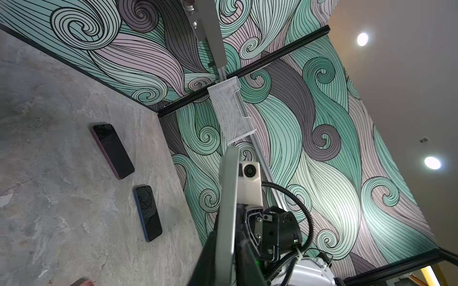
### Edge to edge, how wide is the phone @ 104,133?
1. 11.0 cm
2. 6.2 cm
2. 6.2 cm

### What's the camera's distance to the phone @ 104,133?
1. 43.1 cm
2. 30.0 cm
1. 43.1 cm

